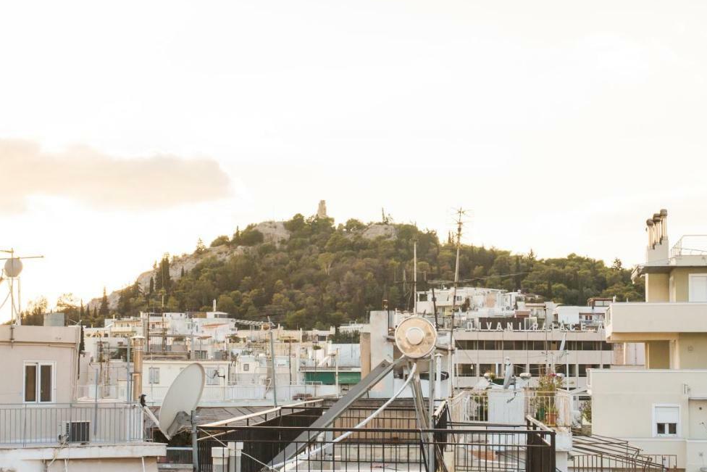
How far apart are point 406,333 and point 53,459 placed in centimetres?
1476

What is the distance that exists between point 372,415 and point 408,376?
1256 mm

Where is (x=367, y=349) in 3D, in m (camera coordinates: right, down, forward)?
(0.47, 3.80, 35.01)

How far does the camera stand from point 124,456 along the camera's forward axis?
80.7 feet

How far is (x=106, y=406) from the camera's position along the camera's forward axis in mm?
25390

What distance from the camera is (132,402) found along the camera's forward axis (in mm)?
26485

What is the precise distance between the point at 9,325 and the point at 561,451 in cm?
1880

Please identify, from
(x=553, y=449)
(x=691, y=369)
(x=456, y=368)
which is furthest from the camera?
(x=456, y=368)

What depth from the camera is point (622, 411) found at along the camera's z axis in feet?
108

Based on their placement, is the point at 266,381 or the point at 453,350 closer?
the point at 453,350

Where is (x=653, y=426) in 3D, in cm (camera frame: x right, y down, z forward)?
(929, 591, 3250)

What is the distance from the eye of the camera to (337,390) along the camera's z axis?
1967 inches

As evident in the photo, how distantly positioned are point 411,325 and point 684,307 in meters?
24.9

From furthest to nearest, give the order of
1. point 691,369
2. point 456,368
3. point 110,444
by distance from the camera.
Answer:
point 456,368 → point 691,369 → point 110,444

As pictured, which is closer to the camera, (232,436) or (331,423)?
(232,436)

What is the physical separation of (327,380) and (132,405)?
53.7 m

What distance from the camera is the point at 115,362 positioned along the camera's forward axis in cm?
6957

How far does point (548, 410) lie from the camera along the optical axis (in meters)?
24.7

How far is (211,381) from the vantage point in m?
64.0

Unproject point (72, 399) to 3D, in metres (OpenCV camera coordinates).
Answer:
(-7.22, 4.20, 26.80)

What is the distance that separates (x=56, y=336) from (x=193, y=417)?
640 inches

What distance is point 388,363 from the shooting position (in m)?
13.6

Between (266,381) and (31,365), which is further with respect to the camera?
(266,381)
